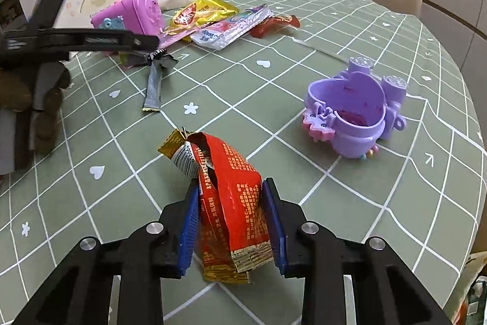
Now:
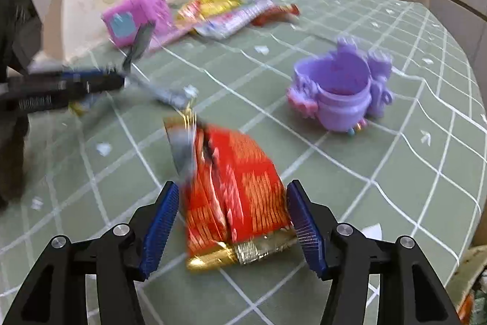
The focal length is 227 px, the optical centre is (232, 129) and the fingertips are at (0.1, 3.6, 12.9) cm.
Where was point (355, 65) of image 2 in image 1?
[369, 90]
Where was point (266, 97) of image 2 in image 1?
[271, 116]
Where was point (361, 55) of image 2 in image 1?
[376, 79]
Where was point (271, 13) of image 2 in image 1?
[271, 23]
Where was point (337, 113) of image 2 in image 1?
[353, 141]
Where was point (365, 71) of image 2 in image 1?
[380, 97]
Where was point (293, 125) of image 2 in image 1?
[304, 150]
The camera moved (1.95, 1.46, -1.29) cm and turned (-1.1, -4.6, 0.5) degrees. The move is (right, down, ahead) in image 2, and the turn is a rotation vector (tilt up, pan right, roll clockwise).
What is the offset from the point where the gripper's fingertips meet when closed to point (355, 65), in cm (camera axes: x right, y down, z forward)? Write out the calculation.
In image 1: (369, 90)
Lens distortion: too large to triangulate
Estimated depth ≈ 14.4 cm
Right of the camera ≈ 9.0 cm
Down from the camera ≈ -4.7 cm
From the fingertips = (right, down, depth) − fingertips = (9.0, -4.7, 14.4) − (0.1, 3.6, 12.9) = (8.9, -8.3, 1.5) cm
Between the fingers? no
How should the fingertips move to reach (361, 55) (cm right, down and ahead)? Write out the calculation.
In image 1: (376, 79)
Lens distortion: too large to triangulate
Estimated depth ≈ 13.7 cm
Right of the camera ≈ 9.2 cm
Down from the camera ≈ -5.3 cm
From the fingertips = (right, down, depth) − fingertips = (9.2, -5.3, 13.7) − (0.1, 3.6, 12.9) = (9.1, -8.9, 0.8) cm
Between the fingers? no
